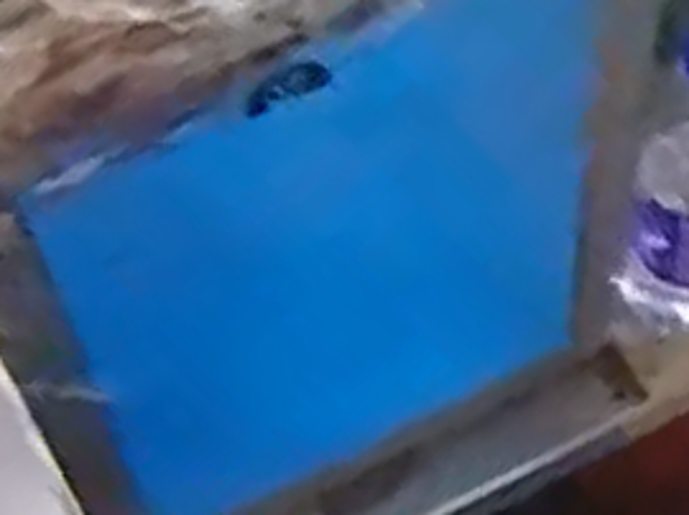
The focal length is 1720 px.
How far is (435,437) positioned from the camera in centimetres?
94.0

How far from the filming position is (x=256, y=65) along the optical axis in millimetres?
613

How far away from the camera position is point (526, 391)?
938mm

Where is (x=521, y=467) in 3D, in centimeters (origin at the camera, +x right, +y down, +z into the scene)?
(9.7, 11.6, 94.3)

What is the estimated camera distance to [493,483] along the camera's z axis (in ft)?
3.097

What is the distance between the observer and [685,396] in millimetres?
966

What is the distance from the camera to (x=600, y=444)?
3.157ft

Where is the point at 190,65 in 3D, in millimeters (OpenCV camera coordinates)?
(-53, -66, 595)

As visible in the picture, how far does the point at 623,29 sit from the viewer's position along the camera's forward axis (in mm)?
762

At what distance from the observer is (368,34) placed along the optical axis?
629 millimetres

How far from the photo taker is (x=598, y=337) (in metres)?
0.934
